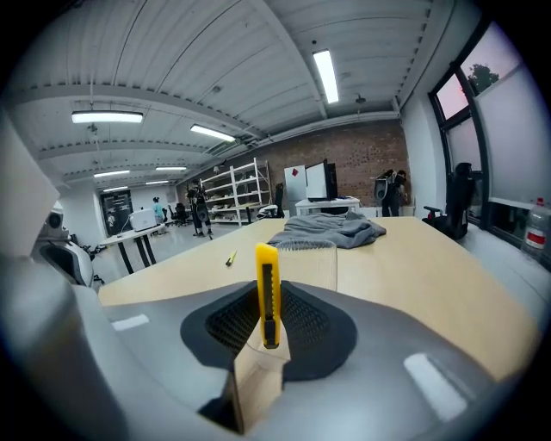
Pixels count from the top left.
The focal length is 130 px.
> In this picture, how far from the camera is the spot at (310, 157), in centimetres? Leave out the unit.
343.8
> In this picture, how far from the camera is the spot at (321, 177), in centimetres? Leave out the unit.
140.4
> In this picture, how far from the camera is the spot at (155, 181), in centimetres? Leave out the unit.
445.7
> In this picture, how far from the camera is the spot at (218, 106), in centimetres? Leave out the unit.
209.4
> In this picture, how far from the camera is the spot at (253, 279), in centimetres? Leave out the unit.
30.4
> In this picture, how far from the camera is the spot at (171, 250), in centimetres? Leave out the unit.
277.9
